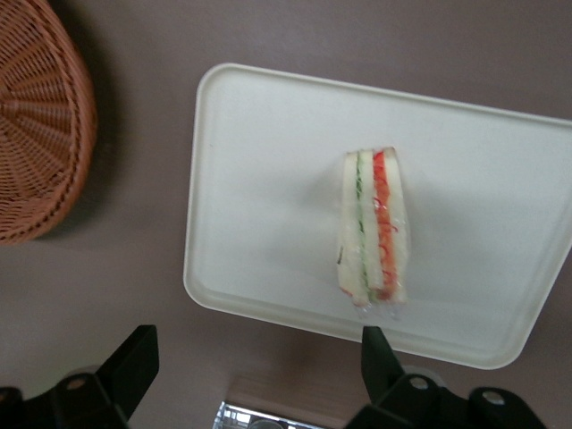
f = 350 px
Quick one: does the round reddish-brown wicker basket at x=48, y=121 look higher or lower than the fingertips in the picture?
Higher
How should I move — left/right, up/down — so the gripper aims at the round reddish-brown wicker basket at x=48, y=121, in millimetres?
Left 235 mm, up 120 mm
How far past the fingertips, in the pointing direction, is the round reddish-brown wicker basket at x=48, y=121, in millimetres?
218 mm
